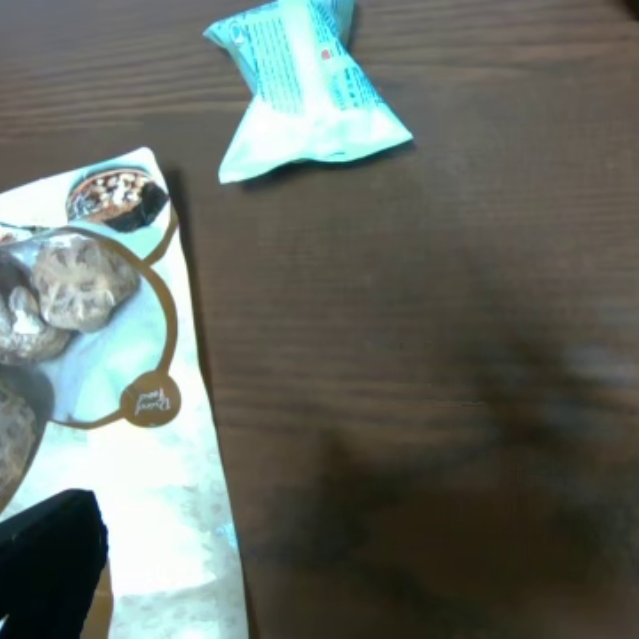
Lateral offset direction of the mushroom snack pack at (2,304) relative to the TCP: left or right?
left
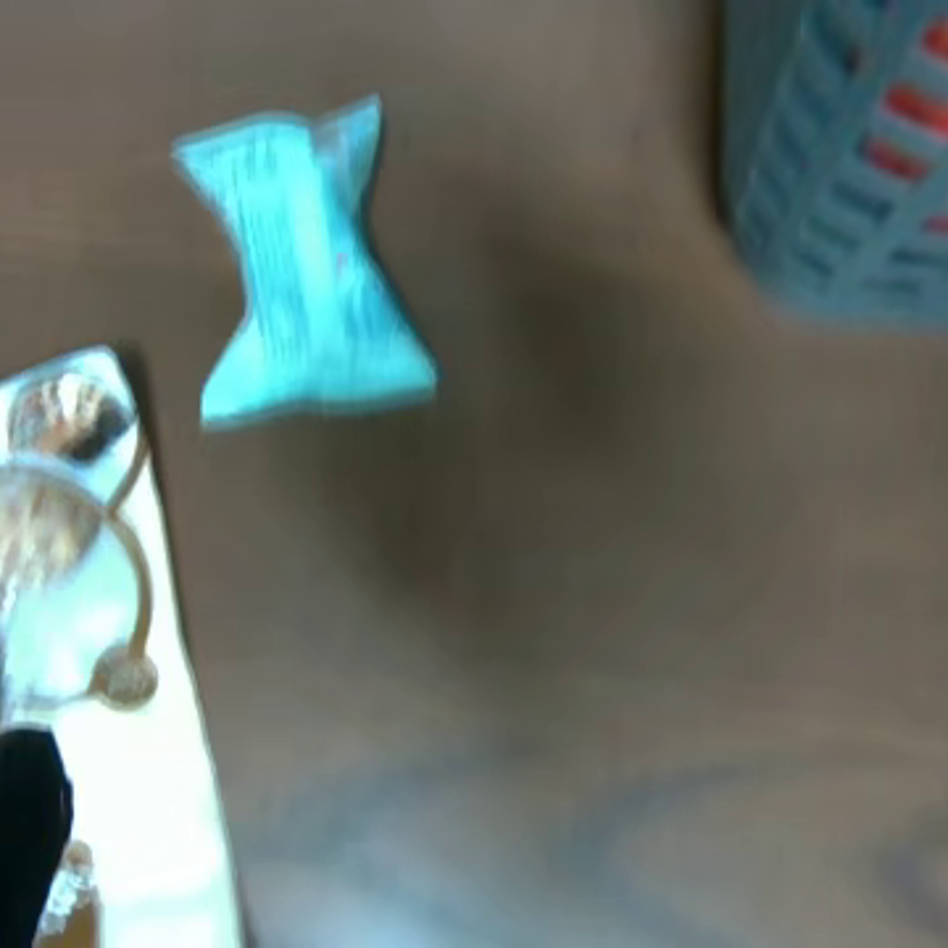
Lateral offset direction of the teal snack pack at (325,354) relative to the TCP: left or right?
left
